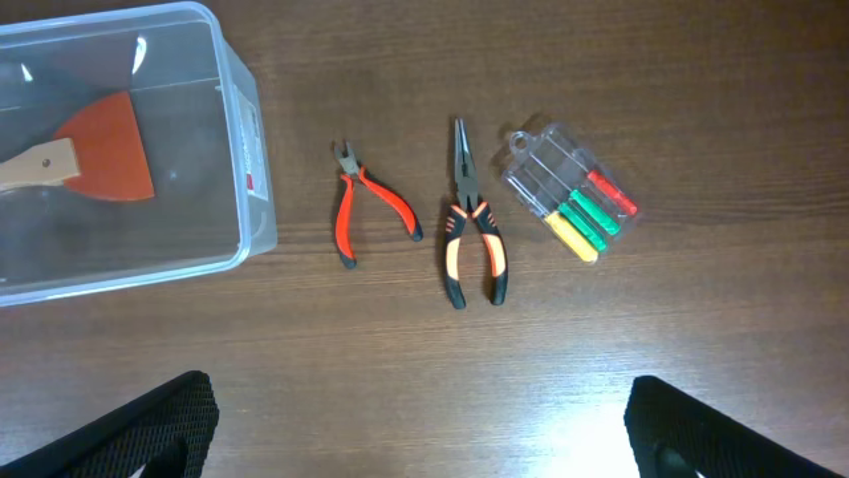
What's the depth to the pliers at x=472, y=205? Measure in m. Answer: The camera is 0.383 m from the pliers at x=472, y=205.
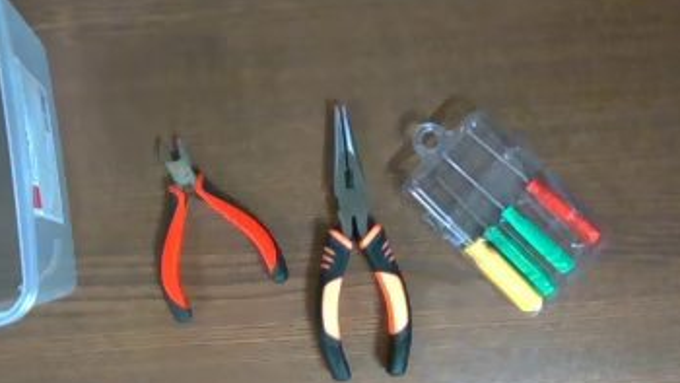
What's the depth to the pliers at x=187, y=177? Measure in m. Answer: The camera is 0.389 m from the pliers at x=187, y=177.
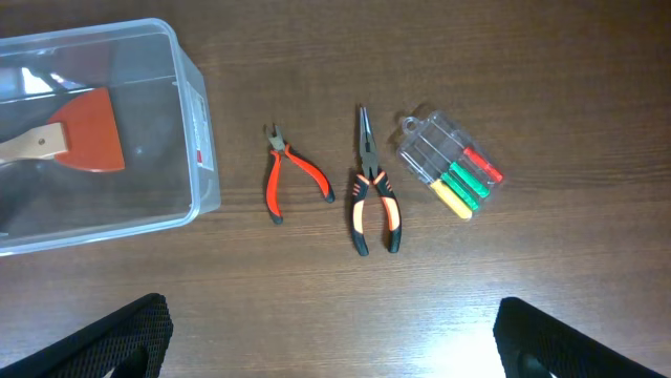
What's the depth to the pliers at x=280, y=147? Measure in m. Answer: The camera is 0.389 m from the pliers at x=280, y=147.
